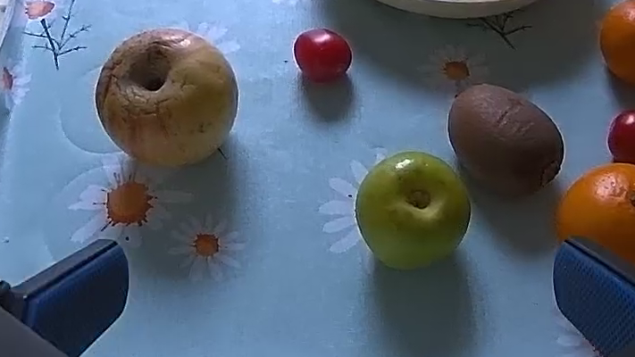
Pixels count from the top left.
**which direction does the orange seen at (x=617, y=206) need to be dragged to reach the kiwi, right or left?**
left

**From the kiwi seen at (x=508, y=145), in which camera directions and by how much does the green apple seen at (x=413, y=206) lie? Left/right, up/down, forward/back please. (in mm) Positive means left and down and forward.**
49, 23, -31

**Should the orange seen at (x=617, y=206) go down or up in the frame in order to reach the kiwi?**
up

